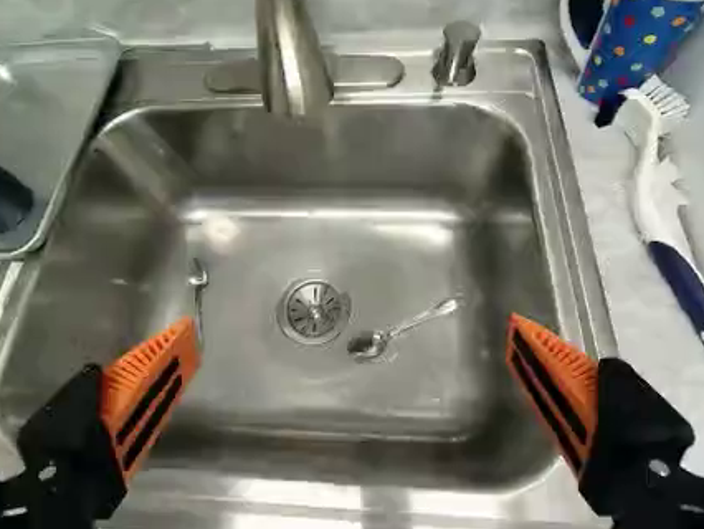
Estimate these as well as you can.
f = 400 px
1. Hey, how wide's the drain (metres)?
0.107 m
2. Estimate the distance that separates the small utensil at (x=369, y=344) and the tray at (x=23, y=103). Measure in metres.
0.591 m
3. Compute the depth of the tray in camera coordinates. Measure in metres.
0.542 m
